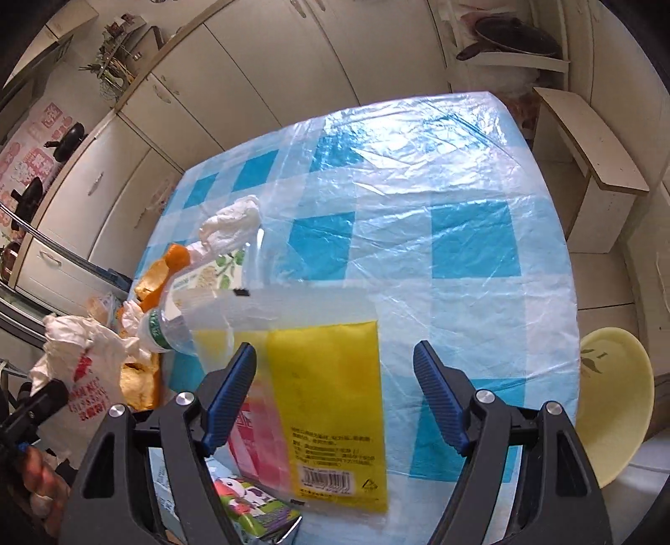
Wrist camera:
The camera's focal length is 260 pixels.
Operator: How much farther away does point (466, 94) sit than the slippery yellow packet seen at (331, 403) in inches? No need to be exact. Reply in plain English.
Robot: 4 inches, approximately.
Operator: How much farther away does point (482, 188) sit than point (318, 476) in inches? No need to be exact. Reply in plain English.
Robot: 2 inches, approximately.
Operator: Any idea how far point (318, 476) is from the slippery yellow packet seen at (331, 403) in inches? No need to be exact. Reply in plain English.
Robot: 2 inches
